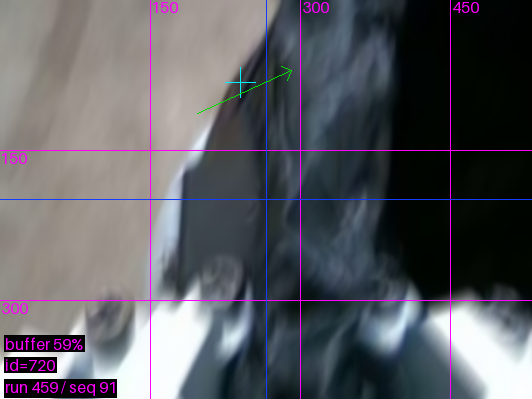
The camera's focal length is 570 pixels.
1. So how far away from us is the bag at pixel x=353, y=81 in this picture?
About 100 millimeters.
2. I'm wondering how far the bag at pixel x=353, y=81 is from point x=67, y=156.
About 610 millimeters.
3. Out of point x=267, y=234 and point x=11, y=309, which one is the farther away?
Point x=11, y=309.
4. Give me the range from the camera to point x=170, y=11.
About 881 millimeters.
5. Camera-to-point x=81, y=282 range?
About 571 millimeters.
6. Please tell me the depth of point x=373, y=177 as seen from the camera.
About 102 millimeters.
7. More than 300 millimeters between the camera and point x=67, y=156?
Yes.
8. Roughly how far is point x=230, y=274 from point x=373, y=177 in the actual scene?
About 28 millimeters.
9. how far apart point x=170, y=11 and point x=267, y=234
About 832 millimeters.
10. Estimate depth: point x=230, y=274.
About 98 millimeters.
